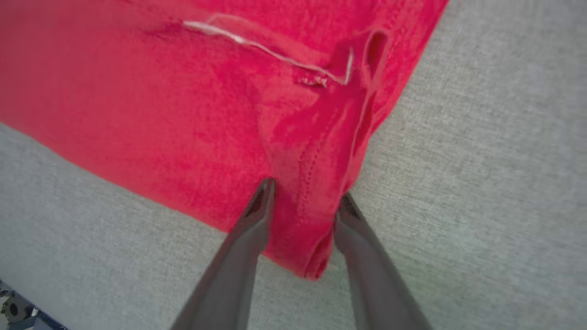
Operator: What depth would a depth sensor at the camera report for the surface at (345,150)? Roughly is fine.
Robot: Depth: 85 millimetres.
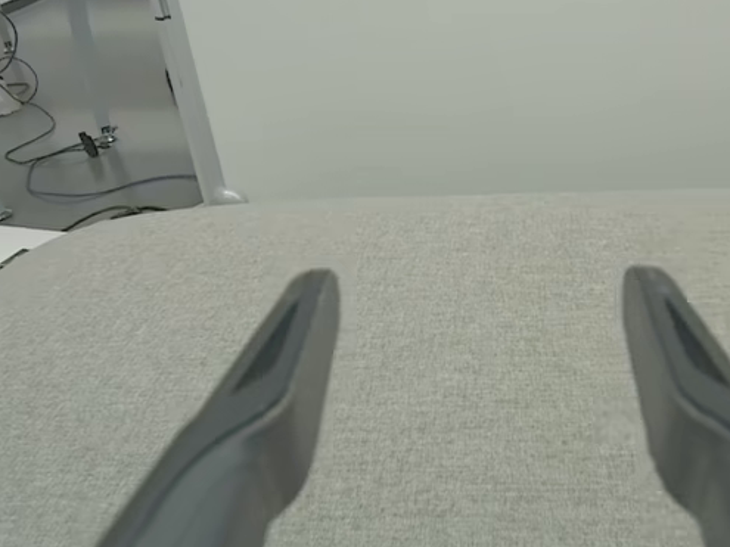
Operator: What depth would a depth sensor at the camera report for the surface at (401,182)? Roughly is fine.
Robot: Depth: 733 millimetres.
